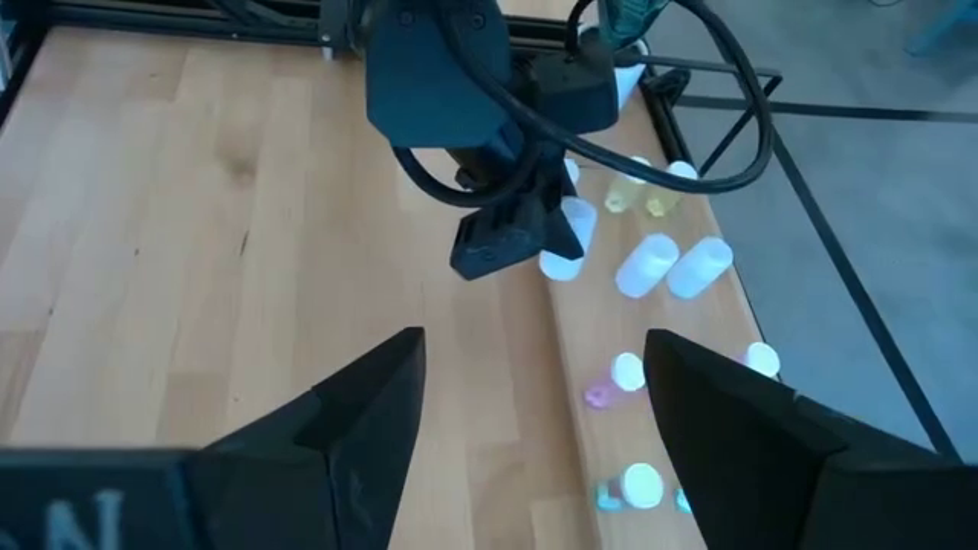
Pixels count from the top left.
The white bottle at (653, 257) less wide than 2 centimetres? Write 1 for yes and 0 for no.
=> 0
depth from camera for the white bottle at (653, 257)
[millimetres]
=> 412 millimetres
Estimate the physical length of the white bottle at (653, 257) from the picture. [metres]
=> 0.066 metres
